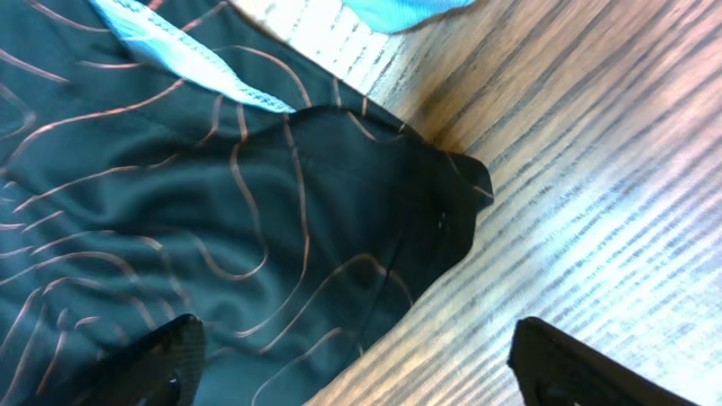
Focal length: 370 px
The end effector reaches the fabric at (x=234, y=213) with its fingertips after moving 45 millimetres to the left, 12 millimetres up and 47 millimetres forward.
